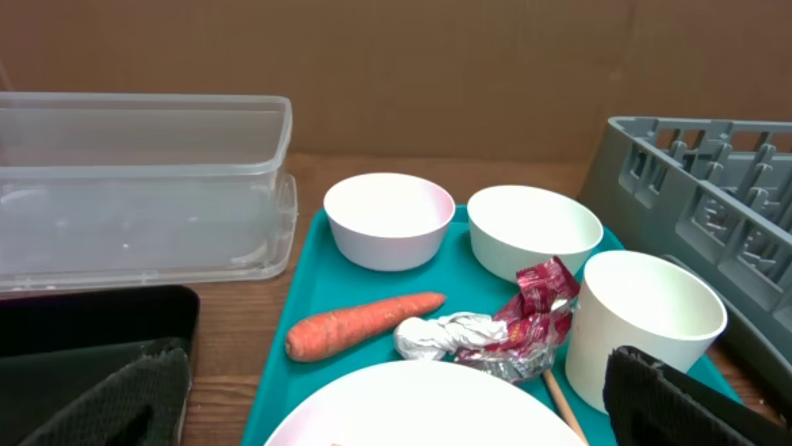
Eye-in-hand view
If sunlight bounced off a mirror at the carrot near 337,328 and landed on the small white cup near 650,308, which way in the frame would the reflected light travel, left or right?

right

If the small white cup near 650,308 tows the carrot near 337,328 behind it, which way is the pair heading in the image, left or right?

right

